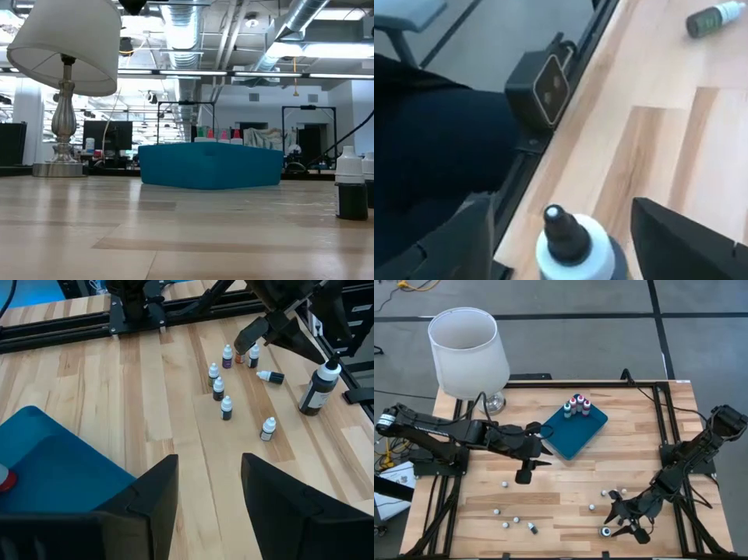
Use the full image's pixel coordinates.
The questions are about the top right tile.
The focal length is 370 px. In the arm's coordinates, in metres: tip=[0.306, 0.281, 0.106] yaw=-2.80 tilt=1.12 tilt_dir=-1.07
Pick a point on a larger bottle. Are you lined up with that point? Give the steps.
Larger bottle: at (585, 273)
Spot straight below the gripper: (567, 222)
Gap right in the picture ≈ 0.001 m
Gap up in the picture ≈ -0.008 m
Picture right, in the arm's axes = (cos(yaw), sin(yaw)) = (cos(-2.80), sin(-2.80)) = (-0.942, -0.335)
Picture up, in the arm's axes = (-sin(yaw), cos(yaw)) = (0.335, -0.942)
Move = gap right × picture right + gap up × picture up = 0.001 × (-0.942, -0.335) + (-0.008) × (0.335, -0.942) = (-0.004, 0.007) m
New position = tip + move = (0.306, 0.281) + (-0.004, 0.007) = (0.302, 0.288) m
Length of the move = √((-0.004)² + 0.007²) = 0.008 m
Lined up (within 0.02 m)? 0.008 < 0.02, so yes
